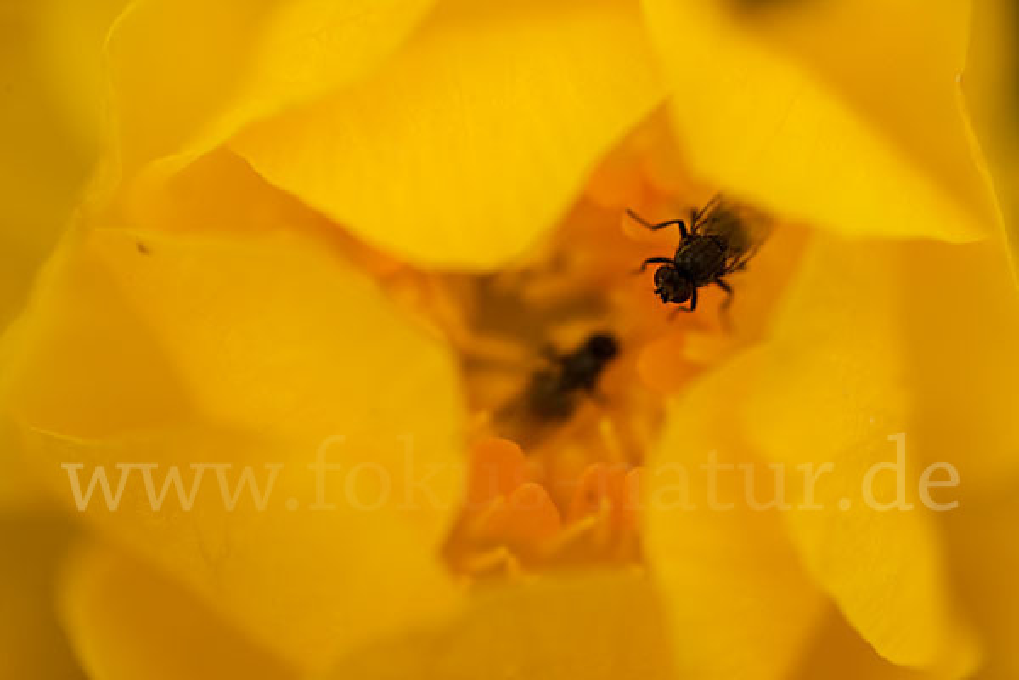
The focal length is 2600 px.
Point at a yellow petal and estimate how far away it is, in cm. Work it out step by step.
Pixel: (853, 430)
Edge pixels: (812, 247), (907, 665)
Span in pixels = √((907 - 812)² + (665 - 247)²) = 429 px
Actual span ≈ 1.6 cm
Distance from the camera = focal length × actual span / span in pixels = 2600 × 1.6 / 429 = 9.7 cm
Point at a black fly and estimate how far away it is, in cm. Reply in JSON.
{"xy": [703, 252], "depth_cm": 11.1}
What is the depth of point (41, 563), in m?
0.110
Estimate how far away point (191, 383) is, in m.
0.099
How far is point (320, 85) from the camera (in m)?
0.097
